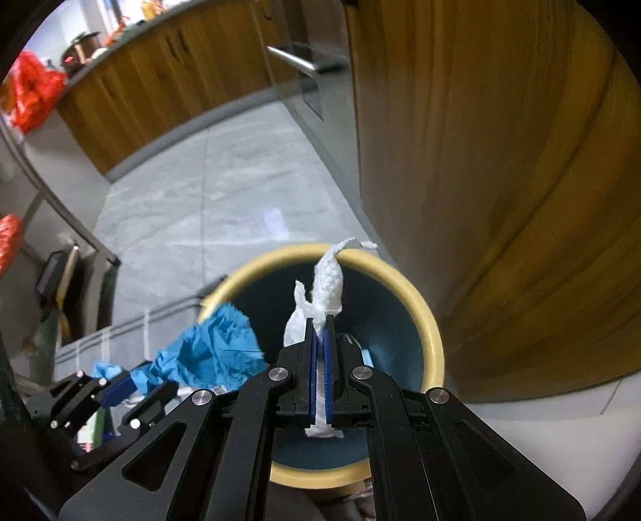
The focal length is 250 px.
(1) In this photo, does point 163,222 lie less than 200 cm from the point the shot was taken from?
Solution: yes
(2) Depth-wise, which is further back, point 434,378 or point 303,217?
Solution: point 303,217
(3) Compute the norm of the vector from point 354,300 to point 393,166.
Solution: 18.9 cm
